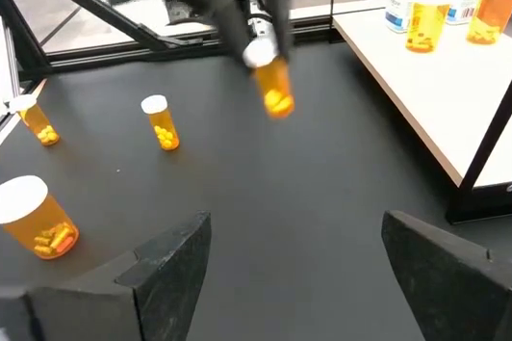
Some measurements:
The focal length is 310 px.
1. The white cap at (15, 197) sideways from the fingers: how far? No need to be exact. Use a full sentence.
The lateral shift required before the jaws line up with the white cap at (15, 197) is 21 centimetres left.
2. How far from the camera would you say the white cap at (15, 197) is? No need to be exact. Use a full sentence.
Relative to the camera, the white cap at (15, 197) sits at a depth of 25 centimetres.
